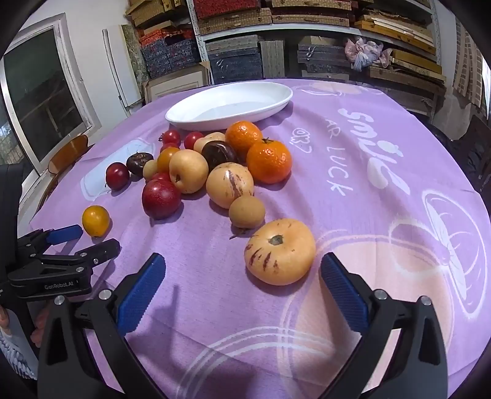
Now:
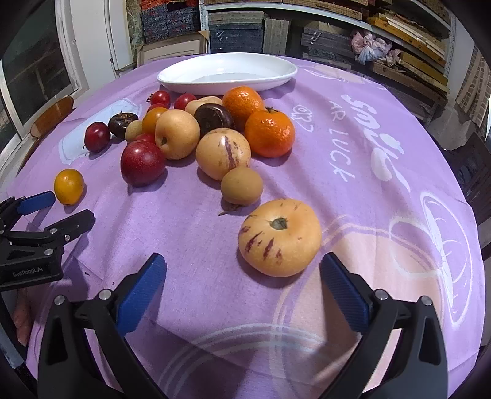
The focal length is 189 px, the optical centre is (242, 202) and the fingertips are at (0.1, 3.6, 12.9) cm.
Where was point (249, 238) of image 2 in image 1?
[252, 254]
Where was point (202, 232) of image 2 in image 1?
[217, 253]
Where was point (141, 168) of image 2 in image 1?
[161, 204]
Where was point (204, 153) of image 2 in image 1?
[212, 186]
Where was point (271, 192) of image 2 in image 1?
[273, 214]
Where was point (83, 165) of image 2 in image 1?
[107, 201]
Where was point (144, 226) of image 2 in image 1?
[167, 251]
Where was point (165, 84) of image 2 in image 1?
[174, 123]
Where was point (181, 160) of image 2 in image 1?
[194, 193]
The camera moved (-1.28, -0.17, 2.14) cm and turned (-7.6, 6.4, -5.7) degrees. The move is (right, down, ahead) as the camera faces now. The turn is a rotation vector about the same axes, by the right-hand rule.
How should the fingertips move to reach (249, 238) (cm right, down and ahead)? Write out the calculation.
In image 1: (252, 254)
Lens distortion: small
With the camera's turn undone = (252, 254) rotated by (7.6, -6.4, 5.7) degrees = (227, 228)
Disparity in x = 227 − 249 = -22 px
Pixels from centre = 227 − 242 = -15 px
Depth = (focal length × move right − pixels from centre × move ahead) ÷ disparity = (189 × (-1.28) − (-15) × 2.14) ÷ (-22) = (-241.92 − (-32.1)) ÷ (-22) = -209.82 ÷ (-22) = 9.5 cm
Right of the camera = (x − centre x) × depth ÷ focal length = (249 − 242) × 9.5 ÷ 189 = 0.4 cm
Down from the camera = (y − centre y) × depth ÷ focal length = (238 − 202) × 9.5 ÷ 189 = 1.8 cm
Offset = (right, down, depth) − fingertips = (0.4, 1.8, 9.5) − (0.1, 3.6, 12.9) = (0.3, -1.8, -3.4) cm
Would the fingertips close on that exact spot? no
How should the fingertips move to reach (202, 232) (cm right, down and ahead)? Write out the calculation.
In image 1: (217, 253)
Lens distortion: small
With the camera's turn undone = (217, 253) rotated by (7.6, -6.4, 5.7) degrees = (192, 224)
Disparity in x = 192 − 202 = -10 px
Pixels from centre = 192 − 242 = -50 px
Depth = (focal length × move right − pixels from centre × move ahead) ÷ disparity = (189 × (-1.28) − (-50) × 2.14) ÷ (-10) = (-241.92 − (-107)) ÷ (-10) = -134.92 ÷ (-10) = 13.5 cm
Right of the camera = (x − centre x) × depth ÷ focal length = (202 − 242) × 13.5 ÷ 189 = -2.9 cm
Down from the camera = (y − centre y) × depth ÷ focal length = (232 − 202) × 13.5 ÷ 189 = 2.1 cm
Offset = (right, down, depth) − fingertips = (-2.9, 2.1, 13.5) − (0.1, 3.6, 12.9) = (-3.0, -1.5, 0.6) cm
Would the fingertips close on that exact spot? maybe
